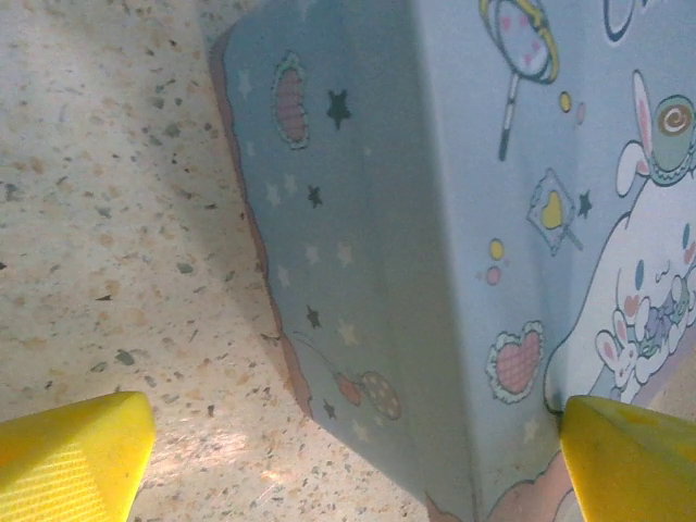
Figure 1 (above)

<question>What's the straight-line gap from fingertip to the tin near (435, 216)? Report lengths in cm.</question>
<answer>The tin near (435, 216) is 5.2 cm away.</answer>
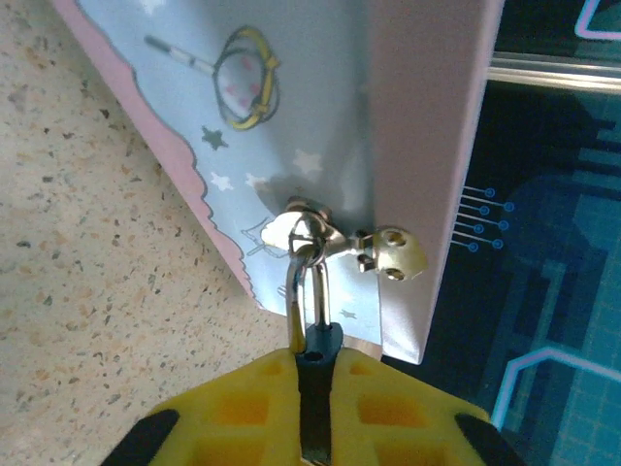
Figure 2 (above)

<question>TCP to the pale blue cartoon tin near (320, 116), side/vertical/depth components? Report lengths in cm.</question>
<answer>0.1 cm right, 6.1 cm up and 0.1 cm forward.</answer>
